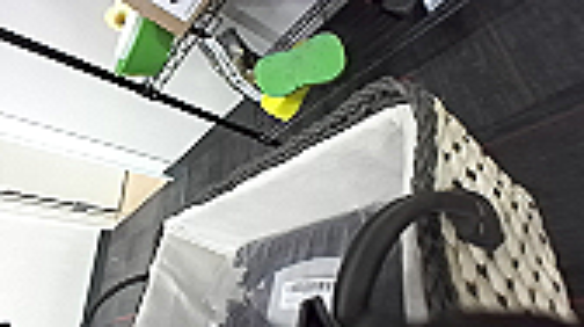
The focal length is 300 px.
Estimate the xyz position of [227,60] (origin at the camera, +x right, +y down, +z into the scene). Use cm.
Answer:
(-16.6, -31.4, 90.2)

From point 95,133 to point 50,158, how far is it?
53.44 inches

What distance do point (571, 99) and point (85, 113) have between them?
1.726 m

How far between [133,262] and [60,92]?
1.395 m

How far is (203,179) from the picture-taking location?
68.27 inches

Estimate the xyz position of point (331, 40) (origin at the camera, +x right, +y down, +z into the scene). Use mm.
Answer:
(117, -305, 731)

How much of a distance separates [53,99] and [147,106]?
0.392 metres

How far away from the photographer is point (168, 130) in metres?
1.595

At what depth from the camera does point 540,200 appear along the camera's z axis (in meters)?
0.583

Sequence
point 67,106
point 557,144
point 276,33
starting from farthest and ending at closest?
point 67,106
point 276,33
point 557,144

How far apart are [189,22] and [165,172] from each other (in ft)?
5.040

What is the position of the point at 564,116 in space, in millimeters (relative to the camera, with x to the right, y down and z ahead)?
(549, -97, 587)

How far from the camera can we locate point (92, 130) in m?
1.541

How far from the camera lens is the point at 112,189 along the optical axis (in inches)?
110.78

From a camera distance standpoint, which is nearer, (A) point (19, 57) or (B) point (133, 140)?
(A) point (19, 57)

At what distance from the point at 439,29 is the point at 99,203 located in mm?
2909

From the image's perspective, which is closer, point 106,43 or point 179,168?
point 106,43

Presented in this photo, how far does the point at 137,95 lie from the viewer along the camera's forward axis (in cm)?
136.1

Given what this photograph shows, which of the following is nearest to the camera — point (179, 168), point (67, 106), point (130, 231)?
point (67, 106)

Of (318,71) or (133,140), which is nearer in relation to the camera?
(318,71)

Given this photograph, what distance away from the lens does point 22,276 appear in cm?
236.0

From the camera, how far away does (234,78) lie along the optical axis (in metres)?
0.951

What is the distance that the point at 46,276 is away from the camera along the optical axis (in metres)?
2.469
